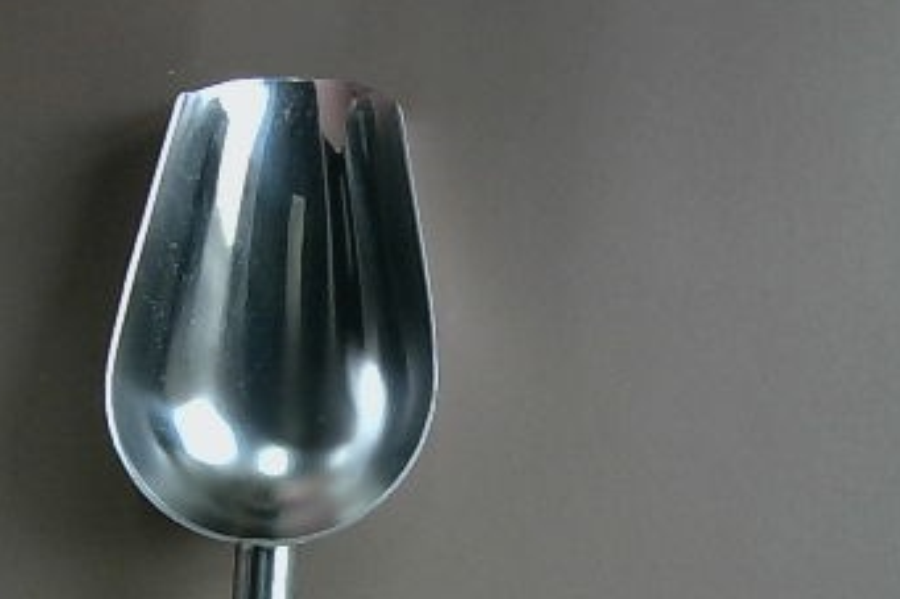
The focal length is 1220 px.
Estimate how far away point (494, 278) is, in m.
0.391
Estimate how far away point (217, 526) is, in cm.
35.3
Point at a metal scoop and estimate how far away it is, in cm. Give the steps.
Location: (270, 391)
Opposite edges: (133, 477), (402, 477)
Apparent span = 402 - 133 = 269 px
Actual span ≈ 7.8 cm
Depth = focal length · actual span / apparent span = 1220 · 7.8 / 269 = 35.4 cm
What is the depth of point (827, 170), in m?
0.382
